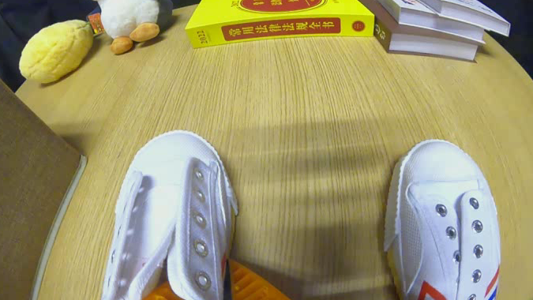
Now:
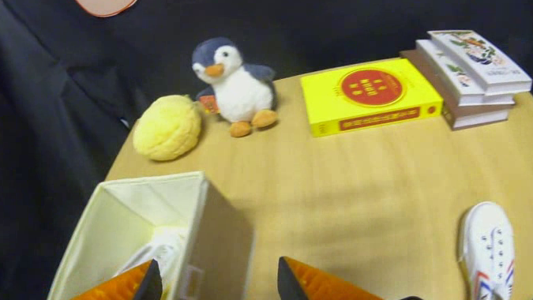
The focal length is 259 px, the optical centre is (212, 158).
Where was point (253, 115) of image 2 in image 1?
[133, 28]
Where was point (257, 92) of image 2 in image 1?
[138, 4]
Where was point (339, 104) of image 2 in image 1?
[231, 13]
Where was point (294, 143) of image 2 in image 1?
[169, 57]
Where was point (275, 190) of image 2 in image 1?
[125, 105]
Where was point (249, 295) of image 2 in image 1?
[53, 237]
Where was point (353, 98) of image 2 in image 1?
[250, 7]
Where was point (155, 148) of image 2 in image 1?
[35, 68]
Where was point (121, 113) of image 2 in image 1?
hidden
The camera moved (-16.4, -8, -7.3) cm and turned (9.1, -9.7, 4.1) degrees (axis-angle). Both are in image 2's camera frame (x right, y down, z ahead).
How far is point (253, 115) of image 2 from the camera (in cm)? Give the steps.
In image 1: (133, 28)
Lens distortion: too large to triangulate
Depth ~ 51.4 cm
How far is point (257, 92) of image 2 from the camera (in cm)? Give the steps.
In image 1: (138, 4)
Lens distortion: too large to triangulate
Depth ~ 49.0 cm
